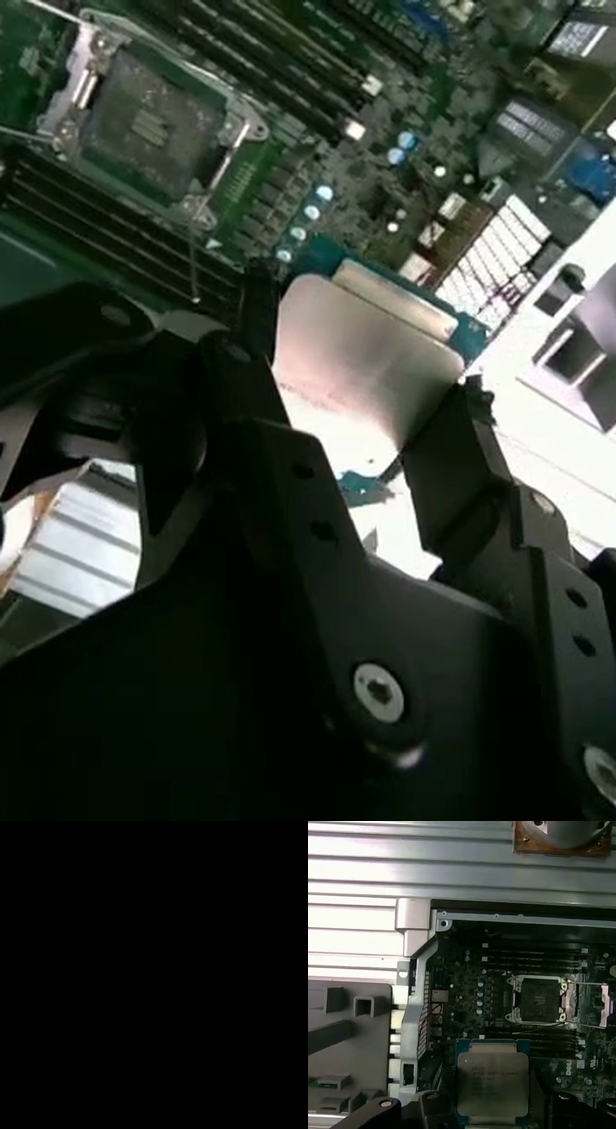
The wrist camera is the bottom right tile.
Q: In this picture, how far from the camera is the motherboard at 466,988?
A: 15.3 inches
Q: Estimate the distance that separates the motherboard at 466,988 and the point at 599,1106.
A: 11.5 inches
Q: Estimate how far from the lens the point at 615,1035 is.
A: 14.7 inches
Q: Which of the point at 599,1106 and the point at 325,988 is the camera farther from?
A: The point at 325,988
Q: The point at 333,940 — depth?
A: 16.8 inches
